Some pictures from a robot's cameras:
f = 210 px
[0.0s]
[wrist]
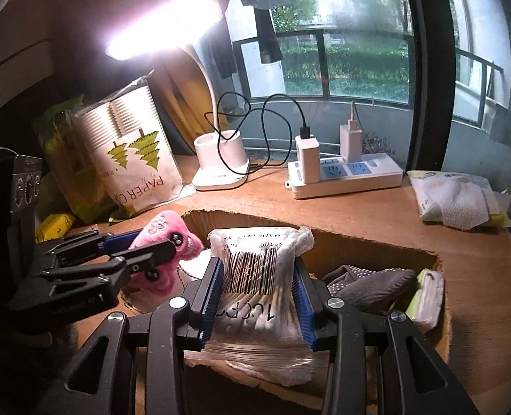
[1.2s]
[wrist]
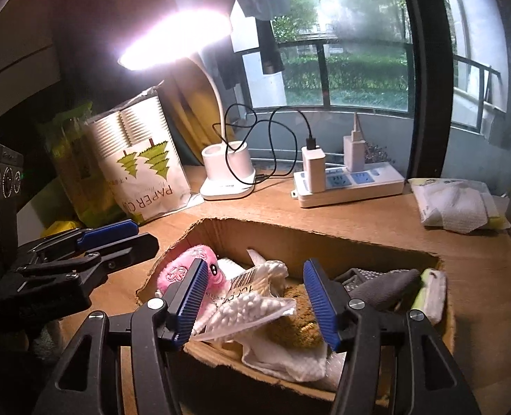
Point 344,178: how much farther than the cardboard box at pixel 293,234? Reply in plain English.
Taking the cardboard box at pixel 293,234 as the reference, point 344,178 is farther away by 12.6 cm.
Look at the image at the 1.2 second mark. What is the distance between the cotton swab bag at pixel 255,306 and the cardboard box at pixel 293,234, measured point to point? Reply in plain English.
From the cotton swab bag at pixel 255,306 to the cardboard box at pixel 293,234 it is 8.3 cm.
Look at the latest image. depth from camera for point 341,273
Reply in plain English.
The scene depth at point 341,273 is 19.4 cm.
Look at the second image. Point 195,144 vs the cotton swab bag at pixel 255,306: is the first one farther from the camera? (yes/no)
yes
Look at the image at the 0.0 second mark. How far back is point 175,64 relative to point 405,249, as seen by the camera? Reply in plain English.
Measured from the camera, point 175,64 sits behind point 405,249 by 17.7 cm.
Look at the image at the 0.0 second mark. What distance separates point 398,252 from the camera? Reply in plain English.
The scene depth at point 398,252 is 14.5 cm.
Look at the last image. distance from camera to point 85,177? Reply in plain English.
The photo places point 85,177 at a depth of 32.0 cm.
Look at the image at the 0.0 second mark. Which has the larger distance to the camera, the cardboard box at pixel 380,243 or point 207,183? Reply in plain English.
In terms of distance to the camera, between the cardboard box at pixel 380,243 and point 207,183 the larger belongs to point 207,183.
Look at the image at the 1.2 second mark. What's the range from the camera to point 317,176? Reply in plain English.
The scene depth at point 317,176 is 29.8 cm.
